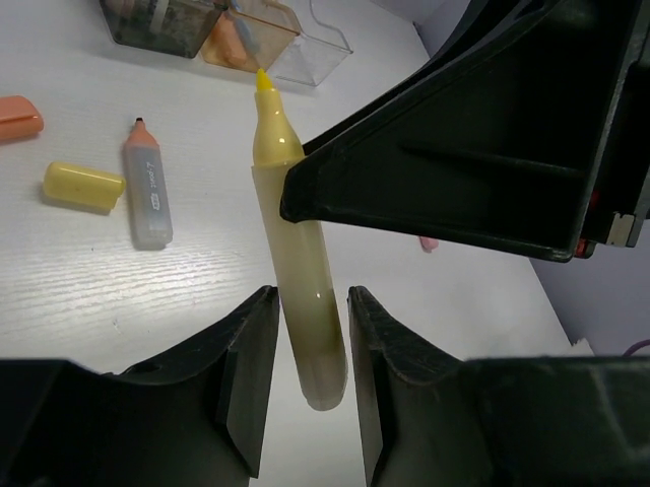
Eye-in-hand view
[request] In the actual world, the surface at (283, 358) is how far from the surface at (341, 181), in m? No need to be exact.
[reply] 0.22 m
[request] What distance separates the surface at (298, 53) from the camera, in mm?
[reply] 414 mm
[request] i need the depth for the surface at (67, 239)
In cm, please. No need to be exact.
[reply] 24 cm
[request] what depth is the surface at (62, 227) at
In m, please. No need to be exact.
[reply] 0.24 m
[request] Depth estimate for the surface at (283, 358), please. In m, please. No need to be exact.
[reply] 0.30 m
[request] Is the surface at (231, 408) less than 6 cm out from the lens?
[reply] no
